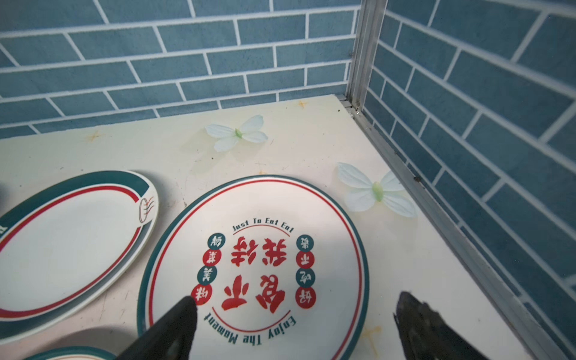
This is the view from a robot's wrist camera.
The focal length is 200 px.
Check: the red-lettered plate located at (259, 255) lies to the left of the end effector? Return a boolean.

True

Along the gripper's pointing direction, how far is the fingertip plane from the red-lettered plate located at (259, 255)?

The red-lettered plate located at (259, 255) is 4.0 in ahead.

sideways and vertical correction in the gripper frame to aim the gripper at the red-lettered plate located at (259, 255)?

The alignment correction needed for the red-lettered plate located at (259, 255) in the gripper's frame is 1.3 in left and 2.8 in down.

